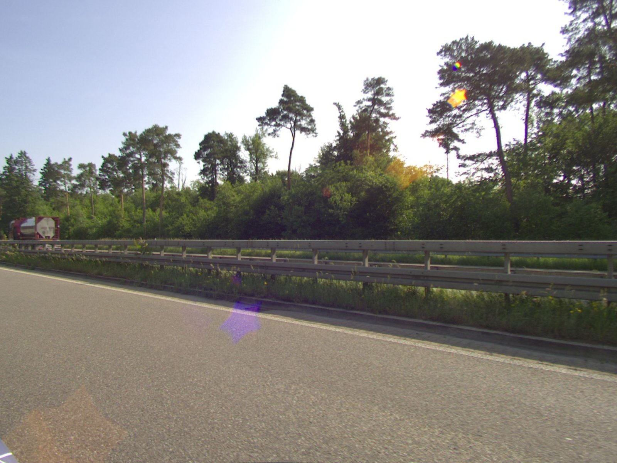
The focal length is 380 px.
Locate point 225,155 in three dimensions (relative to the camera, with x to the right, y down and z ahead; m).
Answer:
(-14.73, -13.10, 67.27)

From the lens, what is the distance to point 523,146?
35854 mm

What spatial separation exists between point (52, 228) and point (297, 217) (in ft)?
90.4

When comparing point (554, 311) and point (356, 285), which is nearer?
point (554, 311)

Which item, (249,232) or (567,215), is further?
(249,232)

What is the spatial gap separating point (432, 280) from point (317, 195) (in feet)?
105

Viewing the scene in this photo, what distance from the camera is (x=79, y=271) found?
14536 mm

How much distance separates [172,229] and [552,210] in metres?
46.4

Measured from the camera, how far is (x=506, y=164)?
3305 centimetres

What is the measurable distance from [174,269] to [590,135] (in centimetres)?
4317

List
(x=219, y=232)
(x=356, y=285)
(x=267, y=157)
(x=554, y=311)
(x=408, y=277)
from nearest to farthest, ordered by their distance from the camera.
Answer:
(x=554, y=311), (x=408, y=277), (x=356, y=285), (x=219, y=232), (x=267, y=157)

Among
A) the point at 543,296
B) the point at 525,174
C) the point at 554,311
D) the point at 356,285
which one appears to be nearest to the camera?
the point at 554,311

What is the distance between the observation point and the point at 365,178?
144 feet

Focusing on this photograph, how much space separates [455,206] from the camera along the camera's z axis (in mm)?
32302

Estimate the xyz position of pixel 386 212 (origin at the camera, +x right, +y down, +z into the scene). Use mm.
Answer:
(7209, -1769, 36779)

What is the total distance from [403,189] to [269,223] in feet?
48.8

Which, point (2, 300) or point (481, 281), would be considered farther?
point (2, 300)

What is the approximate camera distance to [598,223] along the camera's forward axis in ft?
94.2

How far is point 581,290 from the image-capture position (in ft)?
18.0

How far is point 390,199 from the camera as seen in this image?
36.0 metres

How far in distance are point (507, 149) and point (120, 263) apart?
3507cm

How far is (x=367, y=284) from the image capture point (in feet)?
28.8

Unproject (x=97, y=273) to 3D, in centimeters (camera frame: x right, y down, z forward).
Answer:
(-778, 150, 1365)
